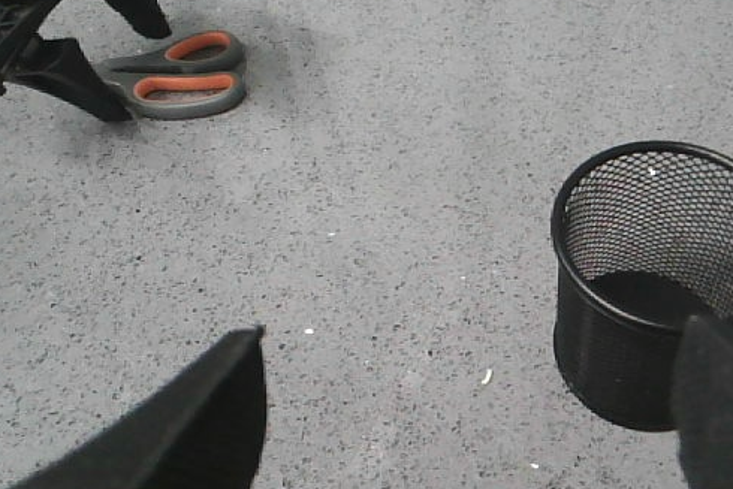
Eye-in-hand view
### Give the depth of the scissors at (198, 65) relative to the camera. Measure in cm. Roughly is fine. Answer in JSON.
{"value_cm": 48}

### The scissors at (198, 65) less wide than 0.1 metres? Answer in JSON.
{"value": true}

